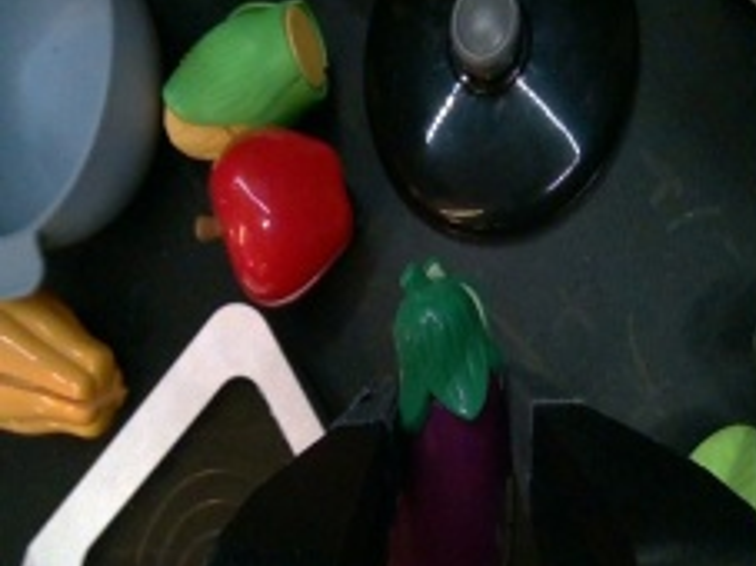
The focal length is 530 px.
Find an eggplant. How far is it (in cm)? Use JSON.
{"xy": [447, 531], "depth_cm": 12.2}
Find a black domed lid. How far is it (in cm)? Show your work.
Pixel: (501, 61)
Opposite edges: (368, 71), (634, 71)
Span in pixels = 634 - 368 = 266 px
Real span ≈ 11.1 cm
Depth = focal length · real span / span in pixels = 530 · 11.1 / 266 = 22.1 cm
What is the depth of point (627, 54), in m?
0.206
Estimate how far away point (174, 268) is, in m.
0.260
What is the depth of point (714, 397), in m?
0.193
